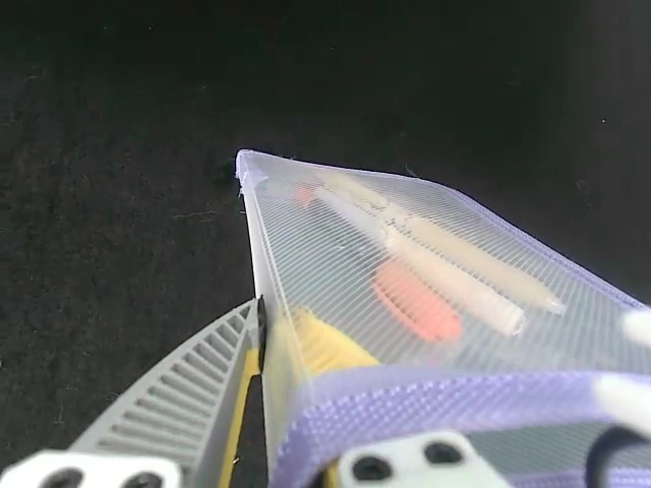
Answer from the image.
is the camera less than 59 centimetres away from point <500, 97>
Yes or no?
=> yes
I want to know how far point <157, 230> is from point <216, 179>. Round it. Say it as you would aloud.
=> five centimetres
Distance between point <122, 368> and point <39, 111> please
Round it. Say it as you would aloud.
=> seventeen centimetres
